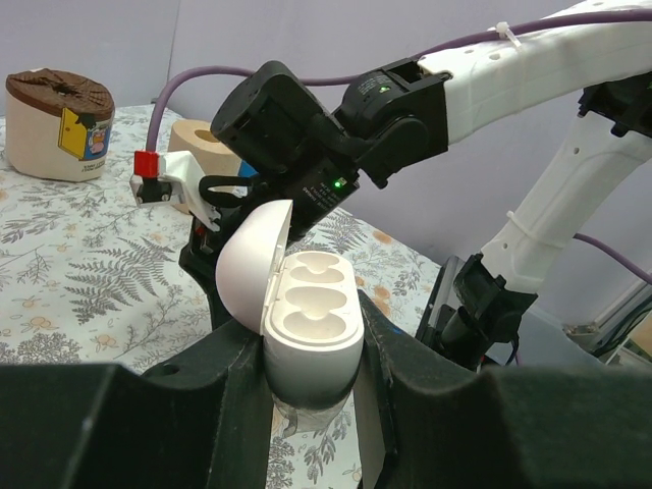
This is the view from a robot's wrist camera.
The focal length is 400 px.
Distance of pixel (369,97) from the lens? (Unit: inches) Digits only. 11.7
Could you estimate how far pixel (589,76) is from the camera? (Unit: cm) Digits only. 31.0
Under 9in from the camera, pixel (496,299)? Nope
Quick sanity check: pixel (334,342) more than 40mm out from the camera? Yep
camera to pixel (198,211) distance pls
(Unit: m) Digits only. 0.316
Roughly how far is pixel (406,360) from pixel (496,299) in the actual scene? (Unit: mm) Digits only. 421
